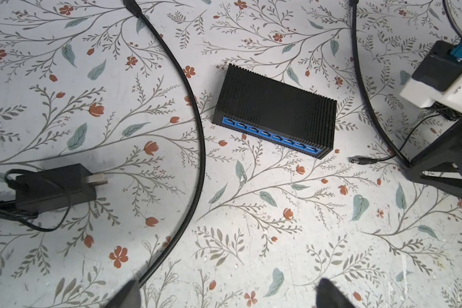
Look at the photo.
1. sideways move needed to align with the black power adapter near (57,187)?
14.1 cm to the left.
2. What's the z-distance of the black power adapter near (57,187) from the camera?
Looks like 19.2 cm.
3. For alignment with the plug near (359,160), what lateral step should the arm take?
16.8 cm to the right or so.
